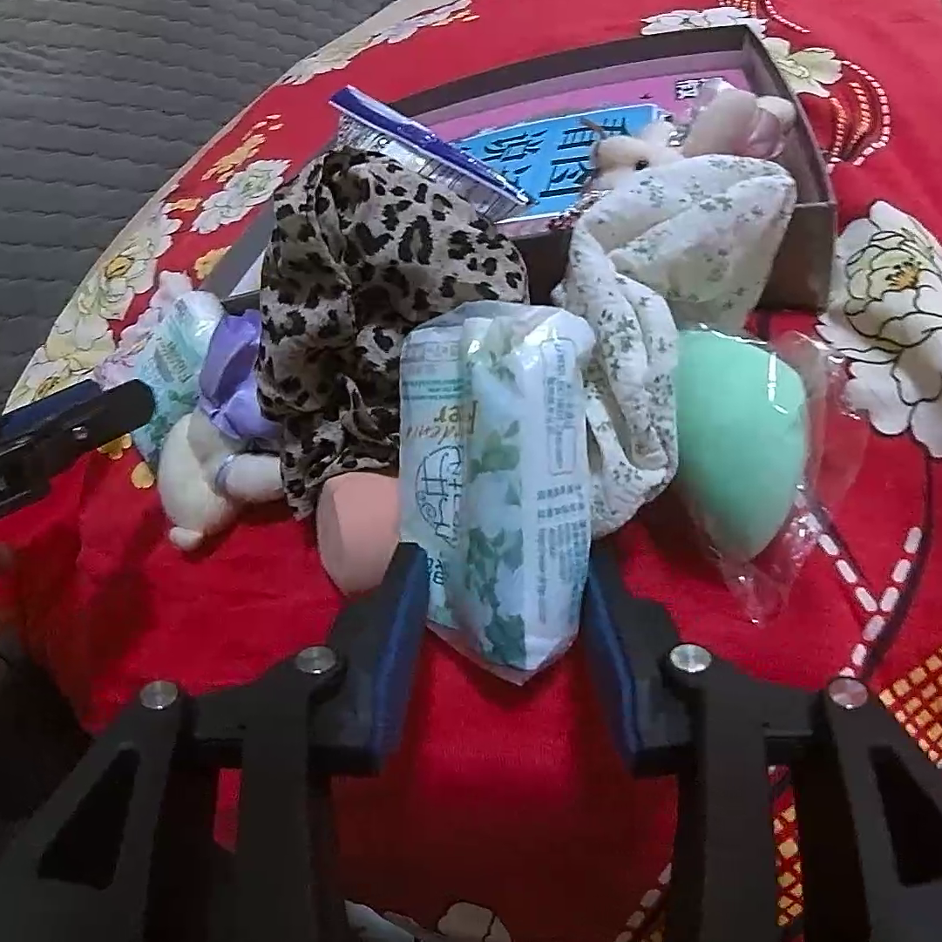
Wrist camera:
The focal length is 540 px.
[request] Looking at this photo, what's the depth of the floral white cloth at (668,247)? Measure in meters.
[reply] 0.110 m
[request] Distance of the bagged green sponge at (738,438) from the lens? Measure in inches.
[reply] 4.3 in
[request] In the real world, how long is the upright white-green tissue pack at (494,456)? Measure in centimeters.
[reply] 7.8 cm
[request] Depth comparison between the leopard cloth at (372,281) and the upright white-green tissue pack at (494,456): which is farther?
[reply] the leopard cloth
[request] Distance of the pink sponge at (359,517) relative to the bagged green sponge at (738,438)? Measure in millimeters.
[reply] 97 mm
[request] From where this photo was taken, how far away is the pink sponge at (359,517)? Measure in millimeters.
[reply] 139 mm
